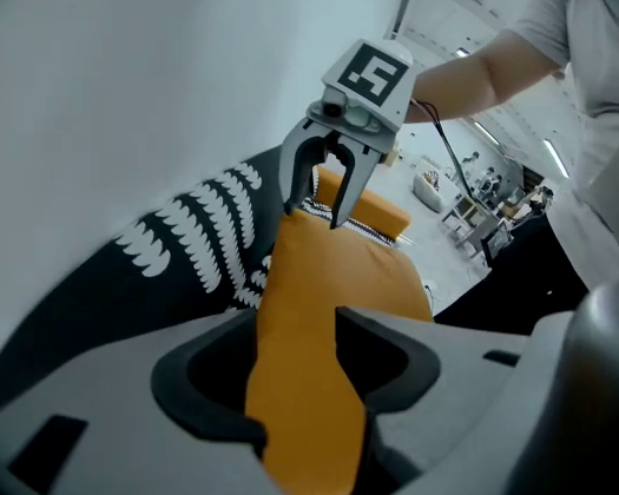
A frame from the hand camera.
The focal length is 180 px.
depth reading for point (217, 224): 29.0 cm.
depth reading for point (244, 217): 36.7 cm.
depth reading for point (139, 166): 14.9 cm.
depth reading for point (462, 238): 261.5 cm.
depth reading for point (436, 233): 247.3 cm.
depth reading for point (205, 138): 23.0 cm.
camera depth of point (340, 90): 13.0 cm.
